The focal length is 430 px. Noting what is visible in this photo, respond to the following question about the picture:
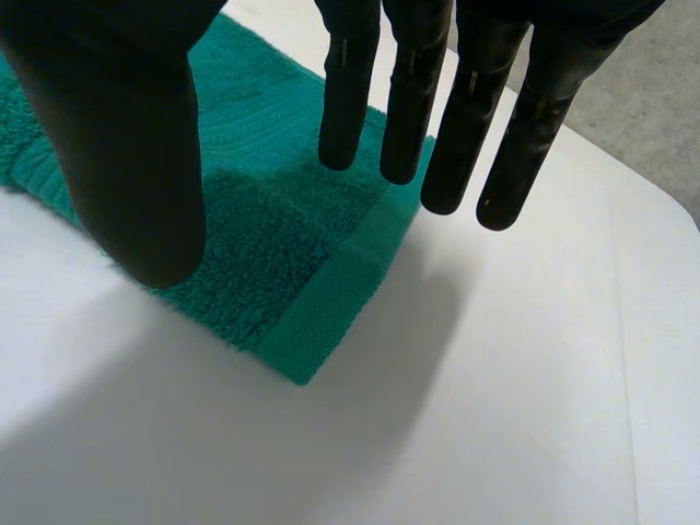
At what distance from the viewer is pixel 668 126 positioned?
52.9cm

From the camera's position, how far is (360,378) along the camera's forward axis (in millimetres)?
136

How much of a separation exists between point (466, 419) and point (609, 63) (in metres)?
0.563

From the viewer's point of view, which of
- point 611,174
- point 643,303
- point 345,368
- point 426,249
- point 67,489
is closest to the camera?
point 67,489

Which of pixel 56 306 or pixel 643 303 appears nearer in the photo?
pixel 56 306

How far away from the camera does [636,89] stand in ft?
1.730

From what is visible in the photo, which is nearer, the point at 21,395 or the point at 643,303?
the point at 21,395

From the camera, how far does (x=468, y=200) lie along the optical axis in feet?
0.845

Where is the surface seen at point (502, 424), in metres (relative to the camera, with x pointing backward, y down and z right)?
(-0.149, 0.058, 0.054)

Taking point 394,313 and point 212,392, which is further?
point 394,313

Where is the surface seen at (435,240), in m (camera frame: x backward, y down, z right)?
(-0.209, -0.009, 0.043)

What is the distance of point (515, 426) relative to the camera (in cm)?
15.1

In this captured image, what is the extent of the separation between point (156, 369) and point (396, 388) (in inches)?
2.85

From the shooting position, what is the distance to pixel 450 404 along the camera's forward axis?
144mm

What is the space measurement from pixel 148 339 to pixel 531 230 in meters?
0.231

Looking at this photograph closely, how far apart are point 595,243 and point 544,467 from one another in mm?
208

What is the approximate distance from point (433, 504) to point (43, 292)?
0.119m

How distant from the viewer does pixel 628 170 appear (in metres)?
0.545

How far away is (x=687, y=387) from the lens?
22.6 cm

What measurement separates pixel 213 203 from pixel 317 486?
0.336 feet

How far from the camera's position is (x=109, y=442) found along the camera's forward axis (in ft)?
0.315

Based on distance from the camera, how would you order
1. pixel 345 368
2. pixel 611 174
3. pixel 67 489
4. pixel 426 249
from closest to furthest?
pixel 67 489 < pixel 345 368 < pixel 426 249 < pixel 611 174

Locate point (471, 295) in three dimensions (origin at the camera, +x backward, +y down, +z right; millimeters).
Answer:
(-192, 16, 56)
